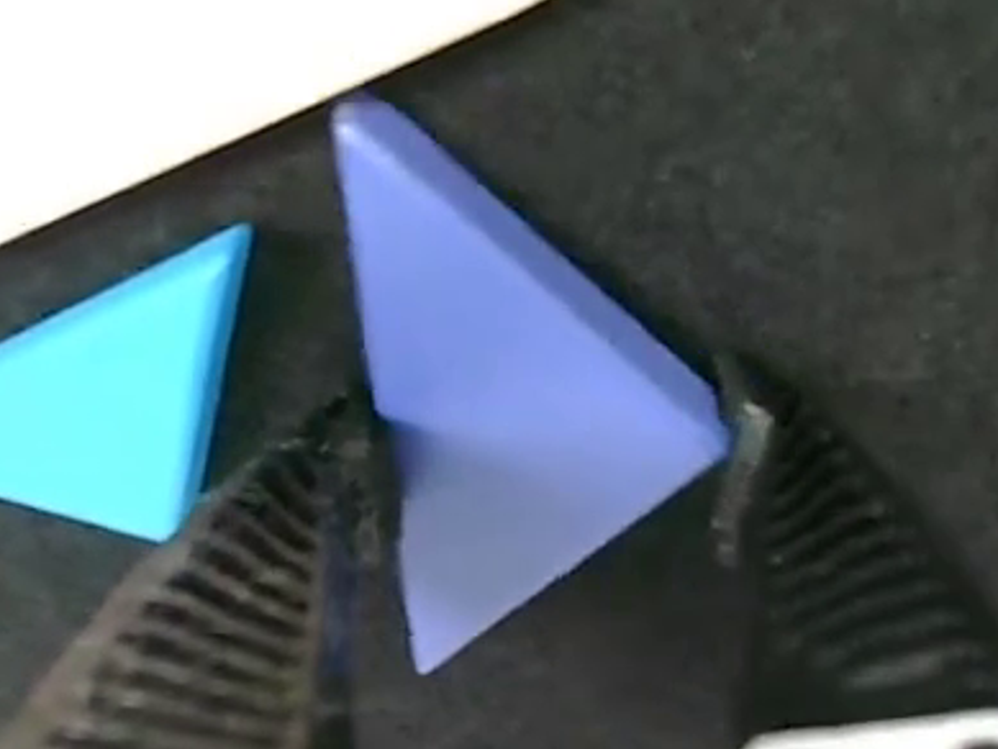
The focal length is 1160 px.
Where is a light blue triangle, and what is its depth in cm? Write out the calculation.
Pixel: (78, 419)
Opposite edges: (38, 326), (144, 537)
Size in the image = sqrt((144 - 38)^2 + (537 - 326)^2) = 236 px
Physical size ≈ 2.4 cm
Depth = focal length * physical size / size in the image = 1160 * 2.4 / 236 = 11.8 cm
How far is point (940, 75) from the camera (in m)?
0.10
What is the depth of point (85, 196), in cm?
10.6
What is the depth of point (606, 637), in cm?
13.6
